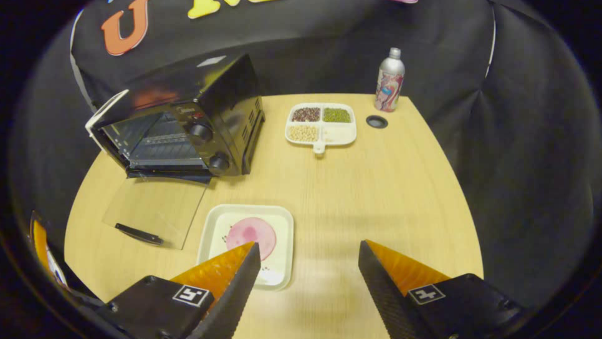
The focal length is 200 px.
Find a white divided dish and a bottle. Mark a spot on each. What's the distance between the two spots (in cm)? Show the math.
White divided dish: pixel (336, 133), depth ≈ 44.6 cm
Bottle: pixel (392, 67), depth ≈ 42.4 cm
Gap in the image plane ≈ 25.2 cm
Depth gap = 44.6 - 42.4 = 2.2 cm
Total distance = √(gap in the image plane² + depth gap²) = √(25.2² + 2.2²) = 25.3 cm
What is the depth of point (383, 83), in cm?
46.7
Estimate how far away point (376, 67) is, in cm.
59.7
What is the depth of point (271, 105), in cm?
57.6
